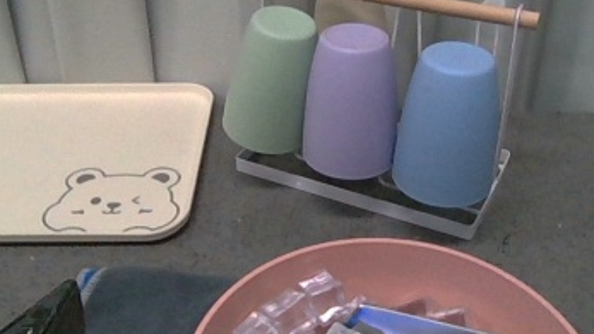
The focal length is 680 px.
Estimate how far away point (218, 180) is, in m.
0.645
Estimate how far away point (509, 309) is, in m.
0.372
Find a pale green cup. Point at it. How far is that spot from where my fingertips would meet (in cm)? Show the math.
Where the fingertips would meet: pixel (347, 298), depth: about 10.0 cm
Pale green cup: pixel (264, 107), depth: about 56.0 cm
Ahead = object depth - fingertip depth = 56.0 - 10.0 = 46.0 cm
Right of the fingertips: about -3.2 cm
Down from the fingertips: about -5.4 cm
Straight-line distance = sqrt(ahead^2 + right^2 + down^2) = sqrt(46.0^2 + (-3.2)^2 + (-5.4)^2) = 46.4 cm
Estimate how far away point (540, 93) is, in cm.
78.2
